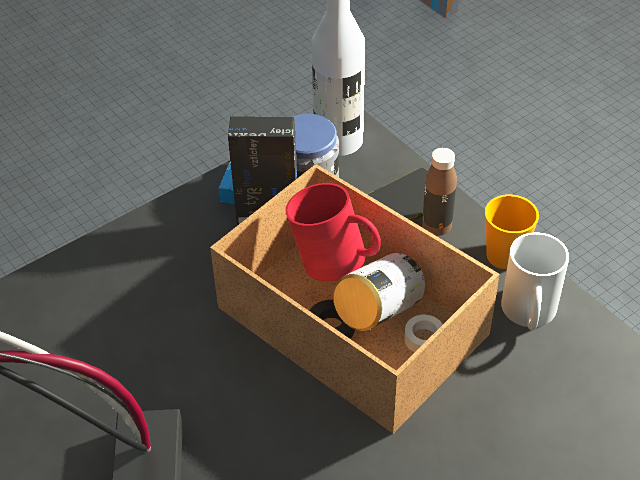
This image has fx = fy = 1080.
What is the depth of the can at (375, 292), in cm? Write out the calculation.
Physical size ≈ 12.5 cm
Opposite edges: (337, 312), (421, 270)
Size in pixels = √((421 − 337)² + (312 − 270)²) = 94 px
Depth = focal length × physical size / size in pixels = 1080 × 12.5 / 94 = 143.6 cm
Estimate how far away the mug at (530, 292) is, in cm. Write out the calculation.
Physical size ≈ 12.3 cm
Opposite edges: (523, 325), (544, 233)
Size in pixels = √((544 − 523)² + (325 − 233)²) = 94 px
Depth = focal length × physical size / size in pixels = 1080 × 12.3 / 94 = 141.3 cm
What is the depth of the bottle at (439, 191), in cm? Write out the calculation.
Physical size ≈ 4.1 cm
Opposite edges: (425, 190), (455, 193)
Size in pixels = √((455 − 425)² + (193 − 190)²) = 30 px
Depth = focal length × physical size / size in pixels = 1080 × 4.1 / 30 = 147.6 cm
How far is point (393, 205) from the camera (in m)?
1.55
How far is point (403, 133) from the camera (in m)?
3.03
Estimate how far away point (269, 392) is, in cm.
134.9
